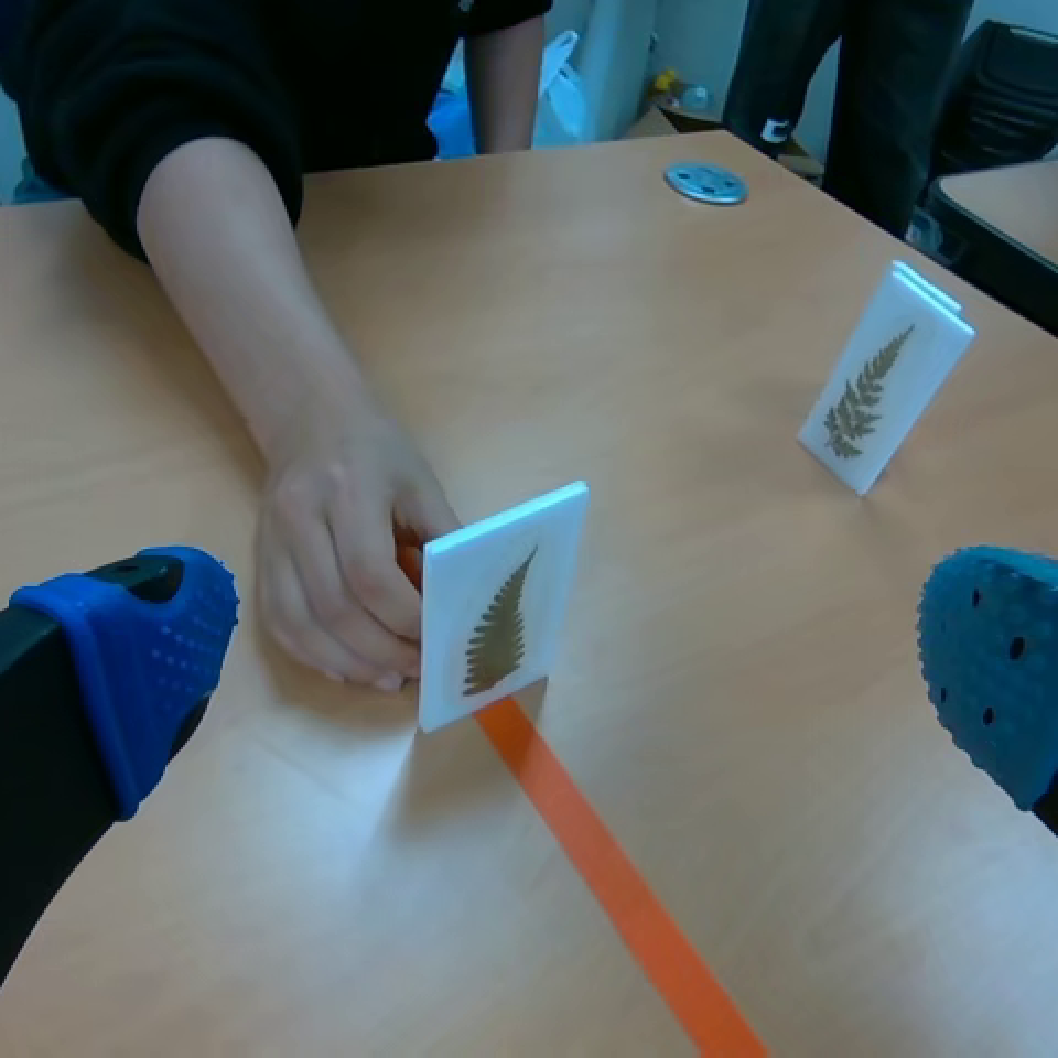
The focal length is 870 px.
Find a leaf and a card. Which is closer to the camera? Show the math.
Leaf: pixel (851, 417), depth ≈ 49.5 cm
Card: pixel (499, 578), depth ≈ 30.3 cm
Compare the depths: 30.3 < 49.5
Closer to the camera: card
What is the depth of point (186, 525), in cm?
38.9
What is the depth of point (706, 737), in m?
0.36
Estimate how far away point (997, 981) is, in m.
0.32
